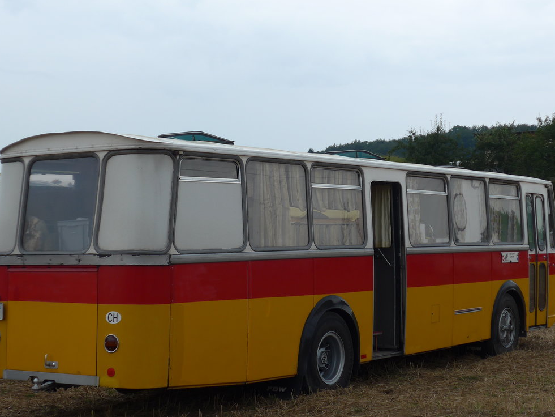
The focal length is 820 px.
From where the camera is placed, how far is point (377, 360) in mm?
10352

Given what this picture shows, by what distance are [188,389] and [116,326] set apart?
235cm

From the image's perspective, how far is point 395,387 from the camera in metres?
9.27

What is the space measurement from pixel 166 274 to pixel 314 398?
227 centimetres

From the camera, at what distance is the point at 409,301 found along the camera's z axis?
10.1 metres

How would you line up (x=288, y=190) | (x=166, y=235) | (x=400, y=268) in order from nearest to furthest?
1. (x=166, y=235)
2. (x=288, y=190)
3. (x=400, y=268)

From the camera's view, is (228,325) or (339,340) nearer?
(228,325)

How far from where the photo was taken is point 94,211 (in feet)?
23.8

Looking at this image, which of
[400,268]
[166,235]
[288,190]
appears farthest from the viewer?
[400,268]

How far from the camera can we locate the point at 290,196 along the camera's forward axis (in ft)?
27.4

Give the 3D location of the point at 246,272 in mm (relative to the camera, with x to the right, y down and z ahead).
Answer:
(-290, 594, 7661)

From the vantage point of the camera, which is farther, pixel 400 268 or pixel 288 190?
pixel 400 268

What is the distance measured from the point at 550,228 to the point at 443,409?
6613 mm

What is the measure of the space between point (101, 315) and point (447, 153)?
195 feet

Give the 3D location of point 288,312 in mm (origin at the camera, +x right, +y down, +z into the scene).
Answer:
(113, 1033, 8175)

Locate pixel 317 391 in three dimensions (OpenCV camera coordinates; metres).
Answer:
(0.42, 1.89, 8.51)

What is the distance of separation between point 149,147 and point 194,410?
2.70 metres

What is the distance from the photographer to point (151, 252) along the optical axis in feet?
22.9

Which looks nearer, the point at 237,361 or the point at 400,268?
the point at 237,361

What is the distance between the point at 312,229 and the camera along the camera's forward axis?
8.60 meters

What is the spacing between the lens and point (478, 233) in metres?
11.6

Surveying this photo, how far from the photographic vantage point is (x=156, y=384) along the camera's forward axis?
6.93 meters

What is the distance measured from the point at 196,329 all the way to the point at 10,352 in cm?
185
